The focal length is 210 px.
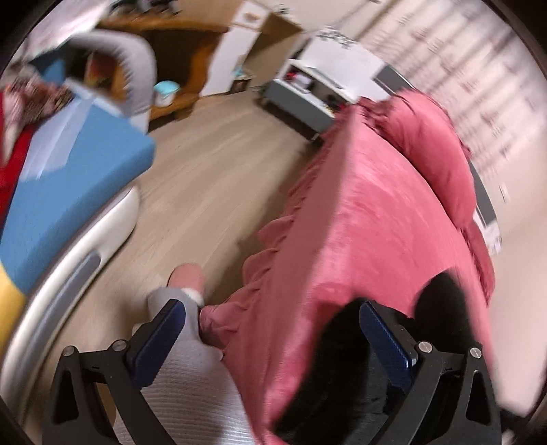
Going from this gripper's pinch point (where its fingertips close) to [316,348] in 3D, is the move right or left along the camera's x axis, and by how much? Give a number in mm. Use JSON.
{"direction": "right", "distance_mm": 45}

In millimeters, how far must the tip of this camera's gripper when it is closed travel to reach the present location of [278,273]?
208

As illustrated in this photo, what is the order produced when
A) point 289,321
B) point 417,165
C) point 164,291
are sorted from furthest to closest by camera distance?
point 417,165
point 164,291
point 289,321

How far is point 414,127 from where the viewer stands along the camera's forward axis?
0.71 meters

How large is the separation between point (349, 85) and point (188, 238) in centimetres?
160.0

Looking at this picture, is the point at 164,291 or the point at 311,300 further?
the point at 164,291

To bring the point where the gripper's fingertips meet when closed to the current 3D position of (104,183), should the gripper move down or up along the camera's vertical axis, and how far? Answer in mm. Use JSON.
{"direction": "up", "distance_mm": 125}

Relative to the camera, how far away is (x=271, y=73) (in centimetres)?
137.8

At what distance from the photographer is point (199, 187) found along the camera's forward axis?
2.562 ft

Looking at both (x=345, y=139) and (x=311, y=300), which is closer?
(x=311, y=300)

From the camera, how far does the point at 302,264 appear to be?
11.50 inches

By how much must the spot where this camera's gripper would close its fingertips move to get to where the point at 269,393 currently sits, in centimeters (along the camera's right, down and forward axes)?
(-0.1, 10.8, 2.6)

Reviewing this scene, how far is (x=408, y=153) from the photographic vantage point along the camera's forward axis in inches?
31.83

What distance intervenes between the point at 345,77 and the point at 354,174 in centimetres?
143.3

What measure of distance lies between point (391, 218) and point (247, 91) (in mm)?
1659

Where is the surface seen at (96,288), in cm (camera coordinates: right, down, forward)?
(-49.3, 14.1, 43.0)

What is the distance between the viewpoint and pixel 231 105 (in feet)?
4.00

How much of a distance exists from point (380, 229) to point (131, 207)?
20.65 inches

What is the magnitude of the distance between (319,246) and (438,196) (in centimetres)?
104.8

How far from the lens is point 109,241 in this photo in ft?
1.23

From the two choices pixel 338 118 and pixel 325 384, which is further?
pixel 338 118

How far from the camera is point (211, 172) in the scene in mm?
851

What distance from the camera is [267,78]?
4.656ft

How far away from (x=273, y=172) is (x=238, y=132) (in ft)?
1.09

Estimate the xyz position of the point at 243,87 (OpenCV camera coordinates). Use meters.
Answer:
(-0.221, -1.205, 1.362)

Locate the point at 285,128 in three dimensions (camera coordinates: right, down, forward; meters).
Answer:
(0.103, -0.786, 1.372)

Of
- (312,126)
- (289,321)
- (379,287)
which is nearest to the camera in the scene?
(289,321)
